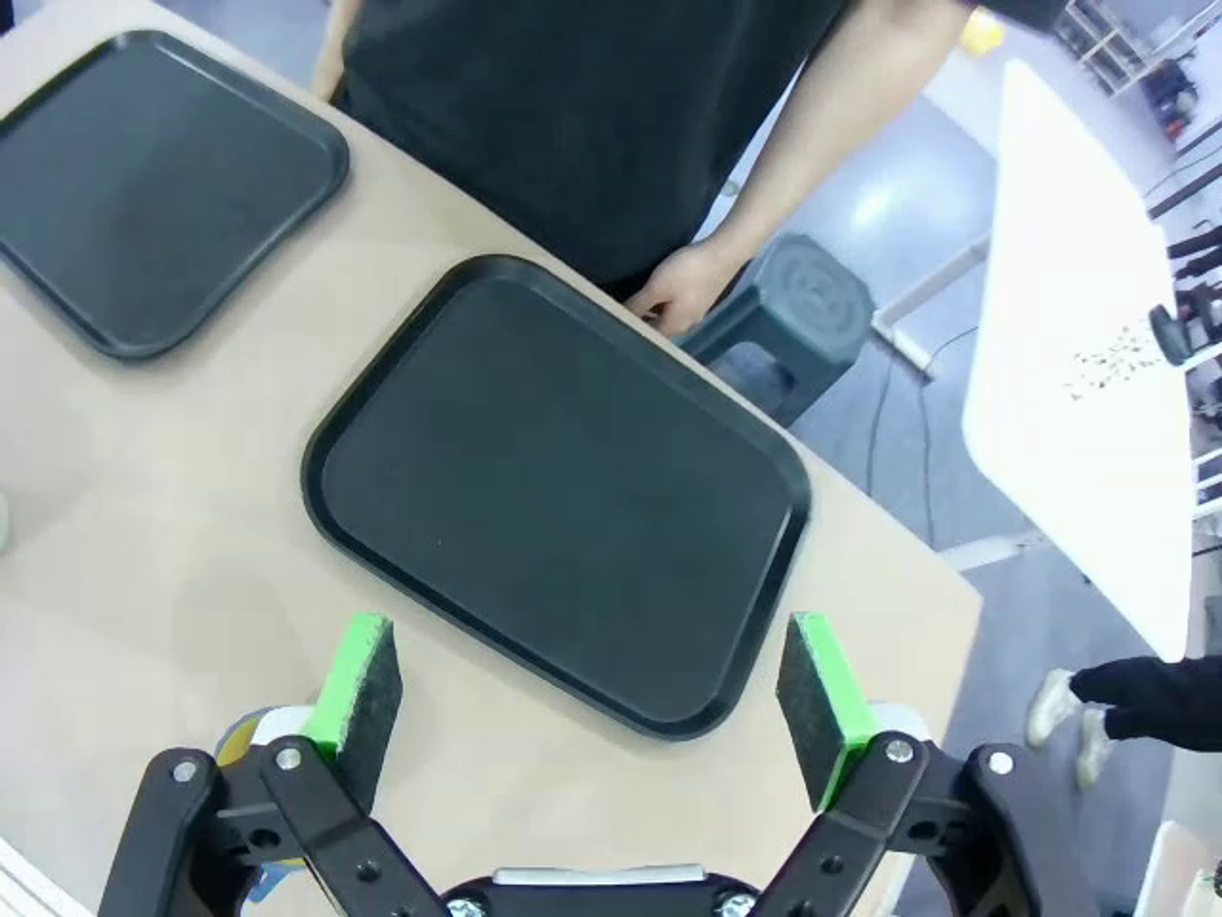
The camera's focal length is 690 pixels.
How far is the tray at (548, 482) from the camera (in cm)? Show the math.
True size ~ 34.5 cm
Edge pixels: (372, 365), (768, 620)
Size in the image = sqrt((768 - 372)**2 + (620 - 365)**2) = 471 px
Distance = focal length * true size / size in the image = 690 * 34.5 / 471 = 50.5 cm
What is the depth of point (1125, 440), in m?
0.85
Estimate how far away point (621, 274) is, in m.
0.61
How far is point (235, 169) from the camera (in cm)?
46.2
